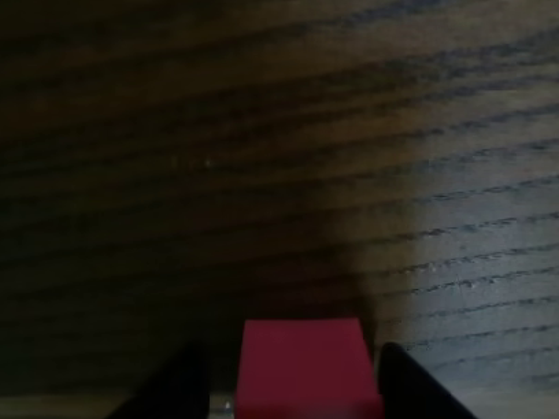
Does the gap between the lens and the red cube at 307,381 exceed 100 mm?
1. Yes 2. No
2

Taking depth into account, what's the distance between the red cube at 307,381 and the spot at 384,65?
1. 62 mm 2. 42 mm 3. 20 mm 4. 29 mm
1

How far away does the spot at 474,225 sit from the point where this was shot?
1. 25 mm 2. 96 mm 3. 49 mm
2

the depth at the spot at 307,264?
1. 183 mm 2. 28 mm 3. 98 mm 4. 52 mm
3

Work out how far the spot at 241,134 is from the spot at 463,141.
1. 46 mm 2. 22 mm 3. 32 mm
1

Looking at this photo, what's the depth of the spot at 3,218?
1. 94 mm 2. 53 mm
1

